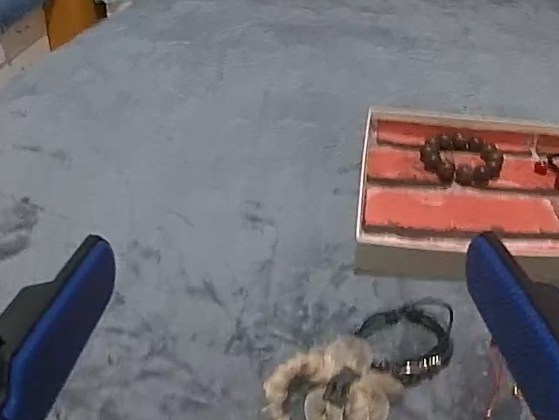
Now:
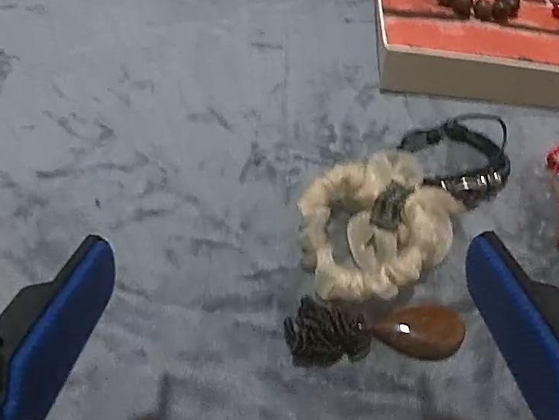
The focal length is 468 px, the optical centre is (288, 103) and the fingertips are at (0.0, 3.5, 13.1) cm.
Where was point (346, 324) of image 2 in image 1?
out of view
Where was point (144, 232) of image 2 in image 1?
[145, 390]
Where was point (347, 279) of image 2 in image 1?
out of view
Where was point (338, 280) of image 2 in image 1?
out of view
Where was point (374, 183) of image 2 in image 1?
[329, 368]
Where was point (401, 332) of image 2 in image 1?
out of view
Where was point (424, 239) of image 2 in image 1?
out of view
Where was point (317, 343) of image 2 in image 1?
out of view
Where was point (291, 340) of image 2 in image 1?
out of view
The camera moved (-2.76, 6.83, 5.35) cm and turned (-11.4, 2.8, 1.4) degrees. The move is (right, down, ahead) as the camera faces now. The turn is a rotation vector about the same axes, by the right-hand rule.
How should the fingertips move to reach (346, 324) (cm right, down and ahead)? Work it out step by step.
Match in image 1: out of view, so can't triangulate
Depth by eye ≈ 17.5 cm
Right of the camera ≈ 2.4 cm
Down from the camera ≈ 9.0 cm
Offset = (right, down, depth) - fingertips = (2.4, 9.0, 17.5) - (0.0, 3.5, 13.1) = (2.4, 5.5, 4.4) cm
Is that point where the fingertips would close? no
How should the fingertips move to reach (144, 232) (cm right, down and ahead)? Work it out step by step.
Match in image 1: (145, 390)
Lens distortion: too large to triangulate
Depth by eye ≈ 22.3 cm
Right of the camera ≈ -7.3 cm
Down from the camera ≈ 6.5 cm
Offset = (right, down, depth) - fingertips = (-7.3, 6.5, 22.3) - (0.0, 3.5, 13.1) = (-7.3, 3.0, 9.2) cm
Is that point where the fingertips would close? no
